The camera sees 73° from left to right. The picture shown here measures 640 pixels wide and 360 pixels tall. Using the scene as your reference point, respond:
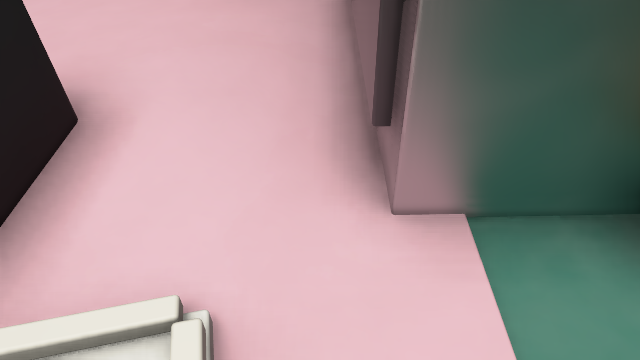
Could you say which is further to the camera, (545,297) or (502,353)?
(545,297)

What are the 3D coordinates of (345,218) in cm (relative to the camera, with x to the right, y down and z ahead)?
(1.4, 2.1, 23.0)

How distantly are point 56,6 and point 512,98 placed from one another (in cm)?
50.7

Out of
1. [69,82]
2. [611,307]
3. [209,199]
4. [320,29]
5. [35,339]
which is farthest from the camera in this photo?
[320,29]

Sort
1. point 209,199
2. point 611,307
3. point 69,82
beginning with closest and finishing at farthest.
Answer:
point 611,307 < point 209,199 < point 69,82

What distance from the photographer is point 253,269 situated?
0.207 metres

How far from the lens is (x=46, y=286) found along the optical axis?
0.663ft

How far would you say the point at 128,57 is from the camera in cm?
38.2

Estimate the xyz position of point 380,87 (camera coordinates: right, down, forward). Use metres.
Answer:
(0.030, -0.046, 0.214)

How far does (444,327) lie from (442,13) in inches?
4.98

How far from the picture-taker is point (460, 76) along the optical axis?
0.177 m

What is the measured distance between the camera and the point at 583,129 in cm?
19.5

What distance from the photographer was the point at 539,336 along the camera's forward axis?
18.2 centimetres

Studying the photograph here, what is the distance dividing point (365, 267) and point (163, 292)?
9.5 centimetres

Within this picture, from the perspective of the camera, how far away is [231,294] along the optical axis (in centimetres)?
19.7

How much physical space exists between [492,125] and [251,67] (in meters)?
0.228

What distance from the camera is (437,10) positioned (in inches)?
6.25

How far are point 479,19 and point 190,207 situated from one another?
6.72 inches

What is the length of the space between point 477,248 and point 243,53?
266 millimetres

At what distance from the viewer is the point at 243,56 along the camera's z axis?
378mm

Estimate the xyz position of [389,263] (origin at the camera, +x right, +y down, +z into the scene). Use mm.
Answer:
(34, 40, 208)

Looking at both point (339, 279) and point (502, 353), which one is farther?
point (339, 279)

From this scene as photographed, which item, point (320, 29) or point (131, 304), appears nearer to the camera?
point (131, 304)
